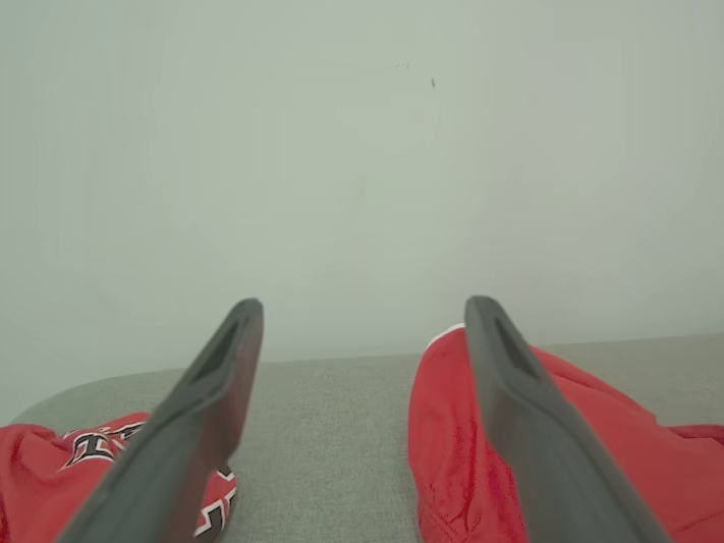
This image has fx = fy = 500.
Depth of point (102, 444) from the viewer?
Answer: 0.274 metres.
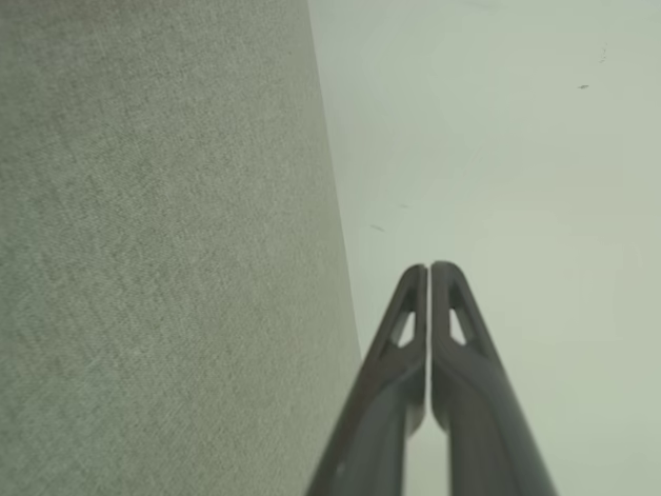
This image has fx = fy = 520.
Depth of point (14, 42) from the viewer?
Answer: 0.158 metres.
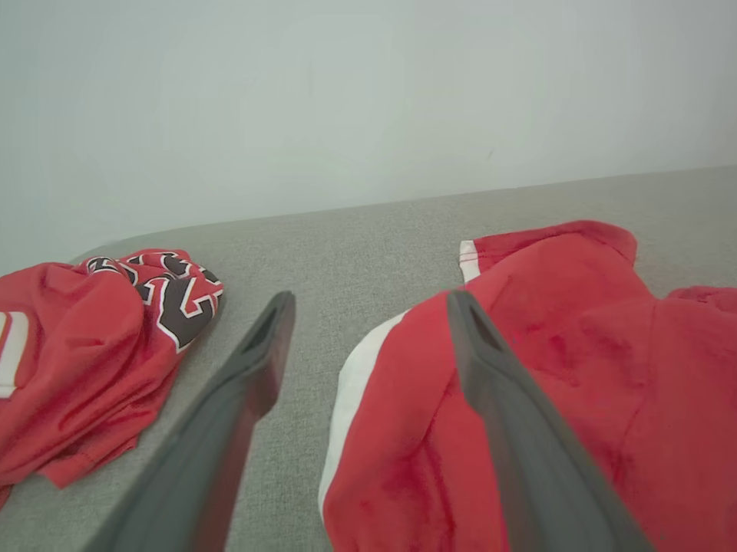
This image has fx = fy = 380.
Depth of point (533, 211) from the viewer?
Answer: 0.391 metres.
